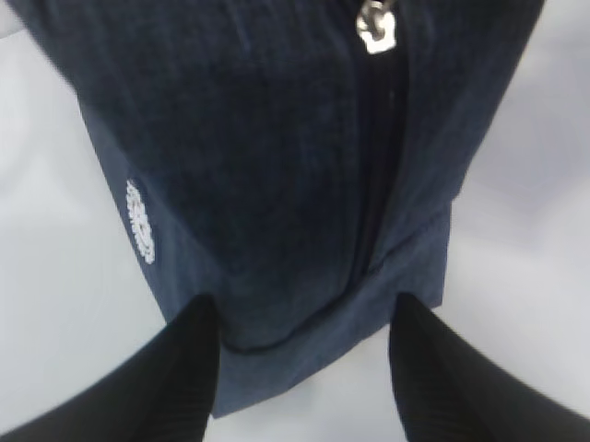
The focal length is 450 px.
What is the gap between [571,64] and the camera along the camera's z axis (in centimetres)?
32.1

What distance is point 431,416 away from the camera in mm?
89

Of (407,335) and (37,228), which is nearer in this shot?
(407,335)

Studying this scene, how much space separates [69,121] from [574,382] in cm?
32.8

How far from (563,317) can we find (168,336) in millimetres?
202

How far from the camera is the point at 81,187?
11.00 inches

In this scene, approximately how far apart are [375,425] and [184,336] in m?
0.137

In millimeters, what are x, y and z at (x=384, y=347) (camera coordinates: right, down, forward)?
(43, 67, 216)

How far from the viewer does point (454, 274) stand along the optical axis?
23.5 cm

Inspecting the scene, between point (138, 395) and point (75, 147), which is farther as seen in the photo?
point (75, 147)

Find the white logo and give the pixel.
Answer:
(140, 222)

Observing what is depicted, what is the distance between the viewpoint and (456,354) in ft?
0.288

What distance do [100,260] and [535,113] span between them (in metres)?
0.279

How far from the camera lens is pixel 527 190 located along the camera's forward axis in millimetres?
262

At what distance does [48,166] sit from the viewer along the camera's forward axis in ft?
0.951

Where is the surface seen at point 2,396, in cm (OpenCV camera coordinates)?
(-13.7, 9.0, 21.4)

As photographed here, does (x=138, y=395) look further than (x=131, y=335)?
No

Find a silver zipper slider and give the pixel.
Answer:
(377, 25)

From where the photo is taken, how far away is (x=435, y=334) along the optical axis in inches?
3.76
